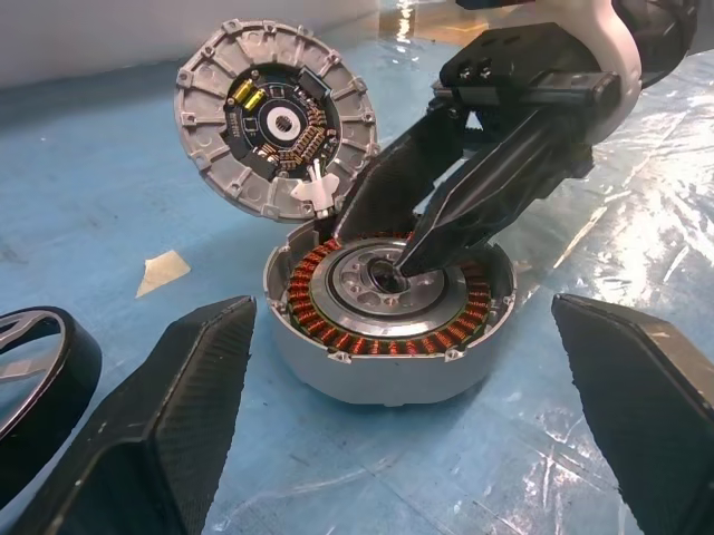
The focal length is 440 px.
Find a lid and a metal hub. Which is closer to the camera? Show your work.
Lid: pixel (276, 117), depth ≈ 18.6 cm
Metal hub: pixel (355, 290), depth ≈ 16.3 cm
Comparison: 16.3 < 18.6
Answer: metal hub
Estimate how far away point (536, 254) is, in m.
0.242
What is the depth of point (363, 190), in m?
0.179
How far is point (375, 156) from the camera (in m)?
0.193
